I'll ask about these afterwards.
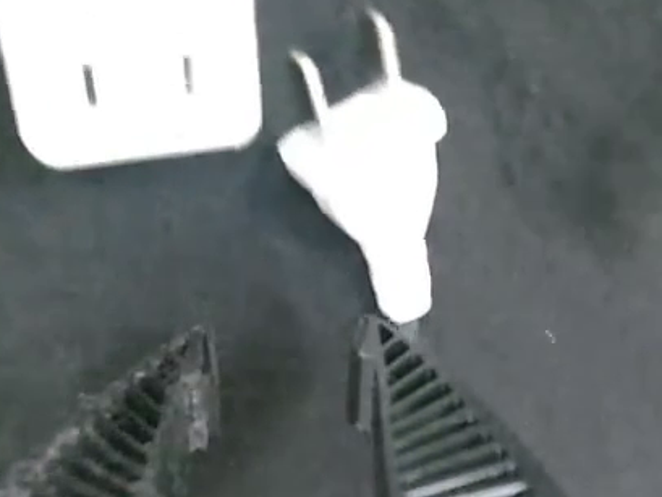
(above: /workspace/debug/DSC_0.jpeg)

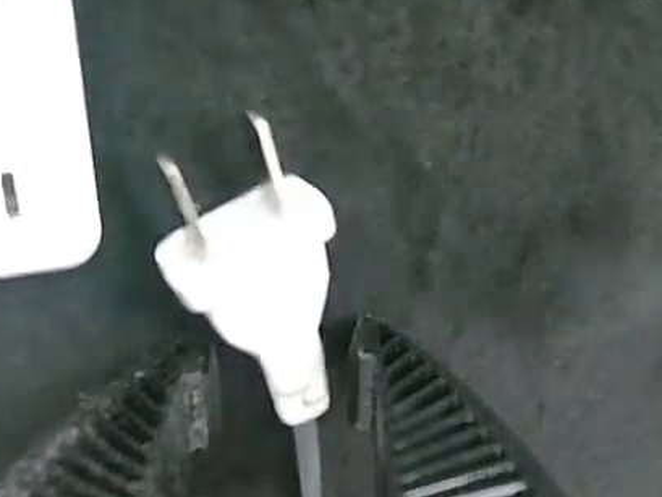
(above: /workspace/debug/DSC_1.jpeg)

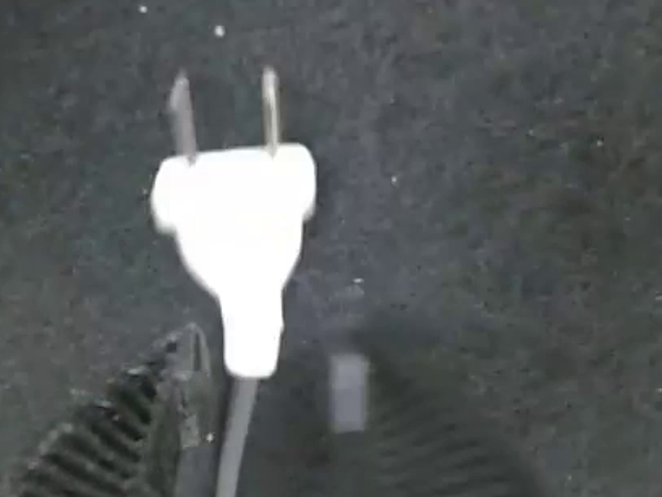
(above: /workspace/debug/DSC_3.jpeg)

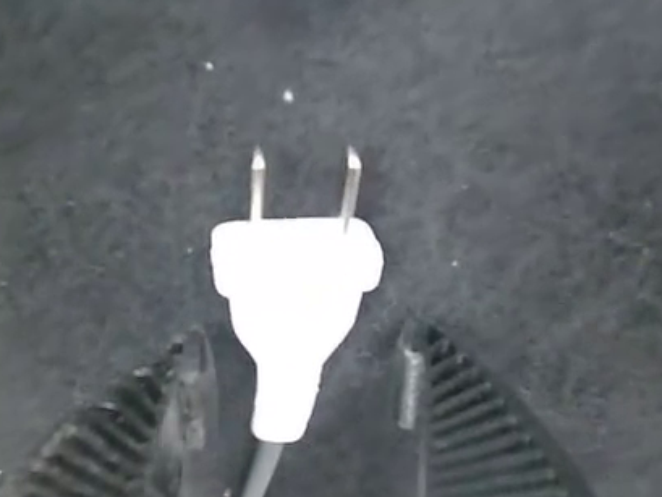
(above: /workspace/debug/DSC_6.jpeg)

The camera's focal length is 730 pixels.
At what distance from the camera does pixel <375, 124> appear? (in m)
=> about 0.108 metres
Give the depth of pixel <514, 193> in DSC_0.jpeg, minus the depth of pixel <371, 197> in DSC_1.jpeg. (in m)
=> 0.024 metres
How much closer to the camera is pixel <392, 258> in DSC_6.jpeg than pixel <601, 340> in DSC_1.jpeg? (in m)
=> 0.037 metres
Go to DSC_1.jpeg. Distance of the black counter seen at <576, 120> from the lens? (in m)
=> about 0.128 metres
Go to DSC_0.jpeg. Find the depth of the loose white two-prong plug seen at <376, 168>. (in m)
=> about 0.123 metres
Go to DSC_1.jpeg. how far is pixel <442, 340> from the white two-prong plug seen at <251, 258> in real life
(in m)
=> about 0.048 metres
